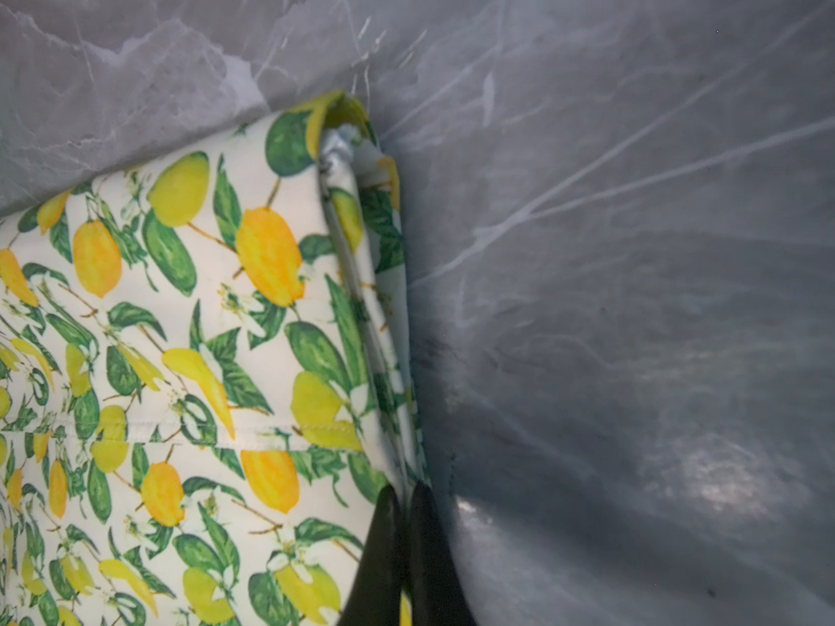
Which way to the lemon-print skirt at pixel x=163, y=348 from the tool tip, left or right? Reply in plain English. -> Aligning the TCP with the lemon-print skirt at pixel x=163, y=348 requires a shift to the left.
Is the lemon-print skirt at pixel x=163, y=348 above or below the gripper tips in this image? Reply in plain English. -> In the image, the lemon-print skirt at pixel x=163, y=348 is above the gripper tips.
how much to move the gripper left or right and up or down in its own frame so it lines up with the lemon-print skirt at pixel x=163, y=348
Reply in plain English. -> To center the lemon-print skirt at pixel x=163, y=348 on the tool axis, the gripper moves 8.5cm left and 2.1cm up.
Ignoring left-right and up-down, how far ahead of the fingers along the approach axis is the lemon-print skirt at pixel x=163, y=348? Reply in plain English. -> For the fingertips to be even with the lemon-print skirt at pixel x=163, y=348, the arm must advance 3.9cm.
